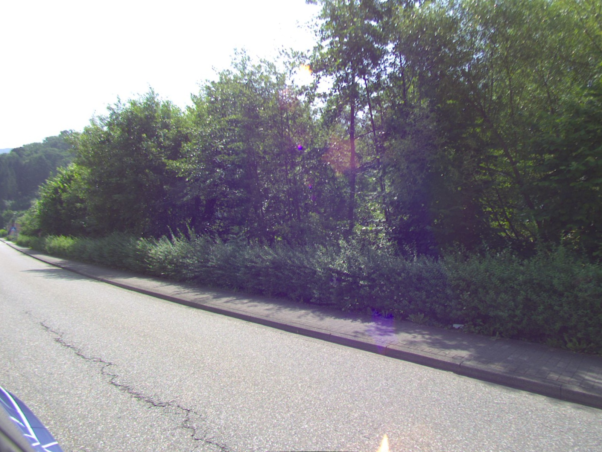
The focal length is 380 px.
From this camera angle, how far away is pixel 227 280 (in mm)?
10211

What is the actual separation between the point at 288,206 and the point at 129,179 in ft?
30.2

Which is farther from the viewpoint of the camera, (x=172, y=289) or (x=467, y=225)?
(x=172, y=289)

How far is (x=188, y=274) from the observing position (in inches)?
470

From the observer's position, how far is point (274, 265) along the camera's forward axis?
8992mm

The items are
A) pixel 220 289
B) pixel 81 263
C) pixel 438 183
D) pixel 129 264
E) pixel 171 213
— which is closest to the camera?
pixel 438 183

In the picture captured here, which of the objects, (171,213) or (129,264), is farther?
(171,213)

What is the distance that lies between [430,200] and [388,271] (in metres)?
2.42

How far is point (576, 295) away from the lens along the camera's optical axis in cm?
471

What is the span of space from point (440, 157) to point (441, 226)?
1745 mm

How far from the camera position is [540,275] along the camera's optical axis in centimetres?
519

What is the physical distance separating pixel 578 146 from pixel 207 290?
372 inches

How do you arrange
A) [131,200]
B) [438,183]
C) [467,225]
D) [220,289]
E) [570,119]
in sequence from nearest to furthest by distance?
[570,119]
[467,225]
[438,183]
[220,289]
[131,200]

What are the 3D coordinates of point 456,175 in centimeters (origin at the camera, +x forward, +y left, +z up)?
(842, -357, 112)

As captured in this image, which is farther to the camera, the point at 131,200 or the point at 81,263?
the point at 81,263

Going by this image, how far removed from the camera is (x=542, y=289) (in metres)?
5.03

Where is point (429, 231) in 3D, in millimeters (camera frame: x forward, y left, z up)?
(8415, -2932, -119)

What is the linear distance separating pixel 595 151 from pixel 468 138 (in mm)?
2430

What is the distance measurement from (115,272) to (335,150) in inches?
499

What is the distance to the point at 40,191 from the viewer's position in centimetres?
4045

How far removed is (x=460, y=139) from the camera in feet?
27.0

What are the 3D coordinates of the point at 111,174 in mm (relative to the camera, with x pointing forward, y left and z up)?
(20303, 9967, 2618)

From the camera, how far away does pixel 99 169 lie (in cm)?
2325
